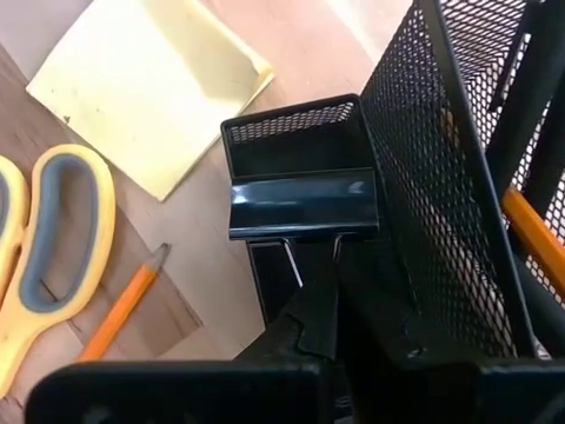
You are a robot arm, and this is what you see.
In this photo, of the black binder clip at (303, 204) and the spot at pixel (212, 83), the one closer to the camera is the black binder clip at (303, 204).
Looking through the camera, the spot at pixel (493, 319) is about 8.2 cm away.
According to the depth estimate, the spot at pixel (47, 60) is 16.7 cm from the camera.
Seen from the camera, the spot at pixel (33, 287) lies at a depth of 15.1 cm.
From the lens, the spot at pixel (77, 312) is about 15.3 cm away.
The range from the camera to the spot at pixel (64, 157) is 15.6 cm.
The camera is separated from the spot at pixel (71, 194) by 16.2 cm.
